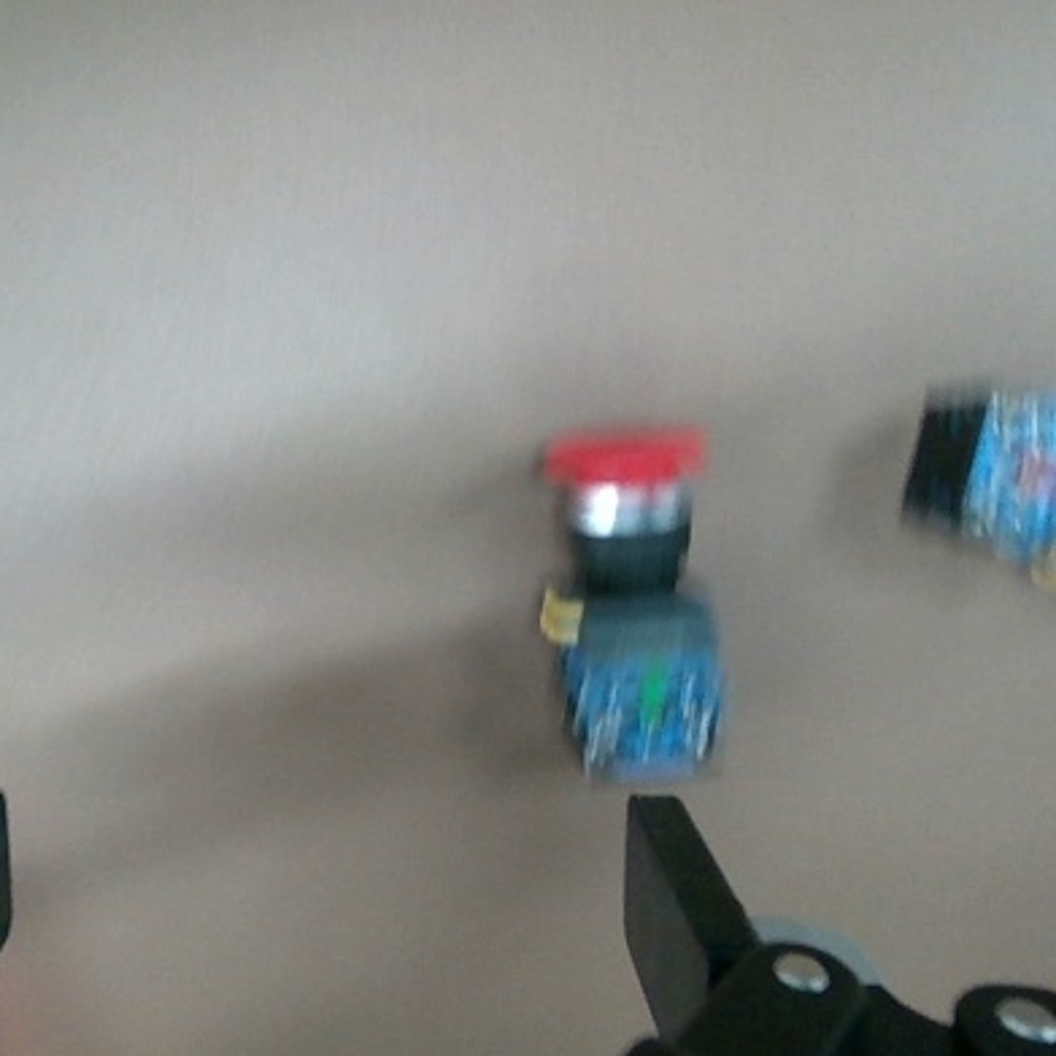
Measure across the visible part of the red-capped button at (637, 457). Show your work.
True size ≈ 4.1 cm
Edge pixels: (546, 460), (703, 455)
Size in pixels = √((703 - 546)² + (460 - 455)²) = 157 px
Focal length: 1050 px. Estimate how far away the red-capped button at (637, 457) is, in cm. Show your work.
Distance from the camera = focal length × true size / size in pixels = 1050 × 4.1 / 157 = 27.4 cm
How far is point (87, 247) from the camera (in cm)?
26.2
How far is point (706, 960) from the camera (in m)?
0.113
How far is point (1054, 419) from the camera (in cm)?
25.3
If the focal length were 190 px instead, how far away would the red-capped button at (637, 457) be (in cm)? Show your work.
Distance from the camera = focal length × true size / size in pixels = 190 × 4.1 / 157 = 5.0 cm
